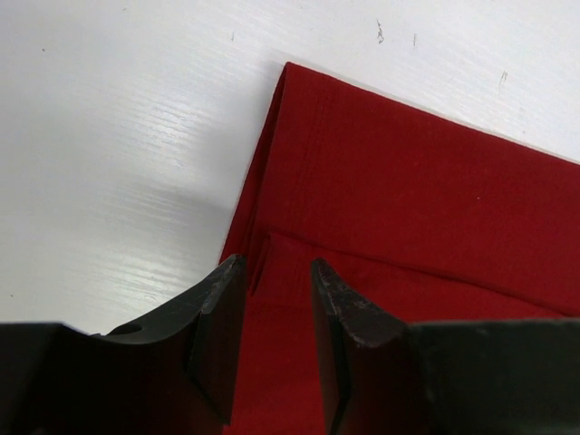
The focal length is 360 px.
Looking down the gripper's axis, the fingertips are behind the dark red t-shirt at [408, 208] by 1.9 inches.
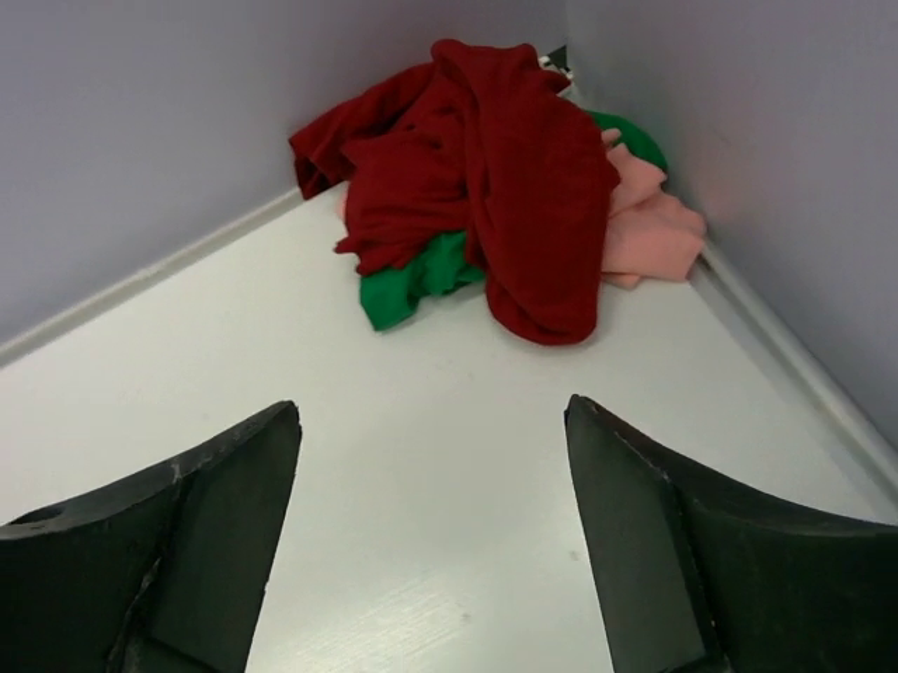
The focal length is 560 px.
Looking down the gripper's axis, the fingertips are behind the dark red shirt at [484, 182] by 10.8 inches.
